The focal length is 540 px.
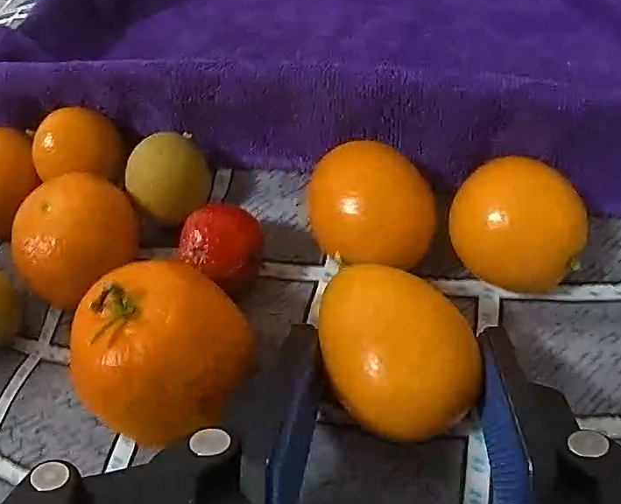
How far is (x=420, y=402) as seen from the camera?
0.097 meters

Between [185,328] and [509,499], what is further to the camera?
[185,328]

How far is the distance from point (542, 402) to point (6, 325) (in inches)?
5.70

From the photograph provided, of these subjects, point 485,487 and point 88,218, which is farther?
point 88,218

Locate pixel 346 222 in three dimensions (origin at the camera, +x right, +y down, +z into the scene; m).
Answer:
(0.008, -0.007, 0.128)

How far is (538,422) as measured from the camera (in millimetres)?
80

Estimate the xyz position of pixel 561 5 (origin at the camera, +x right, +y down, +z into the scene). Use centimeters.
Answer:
(10.2, -10.2, 18.9)

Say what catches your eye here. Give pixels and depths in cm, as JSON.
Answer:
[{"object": "big mandarin", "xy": [158, 353], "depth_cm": 10.2}, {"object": "purple towel", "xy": [433, 21], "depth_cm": 19.6}, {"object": "oval orange fruit", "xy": [398, 371], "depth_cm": 9.8}]

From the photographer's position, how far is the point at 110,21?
9.15 inches

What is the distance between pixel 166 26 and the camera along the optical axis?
231 millimetres

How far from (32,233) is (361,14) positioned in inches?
5.98

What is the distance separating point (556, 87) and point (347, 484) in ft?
0.345

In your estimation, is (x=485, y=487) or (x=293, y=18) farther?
(x=293, y=18)

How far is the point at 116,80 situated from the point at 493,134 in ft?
0.381

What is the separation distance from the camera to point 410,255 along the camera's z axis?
130 mm

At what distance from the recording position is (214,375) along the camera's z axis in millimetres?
106

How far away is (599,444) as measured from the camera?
71 millimetres

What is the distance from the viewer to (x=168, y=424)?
0.105m
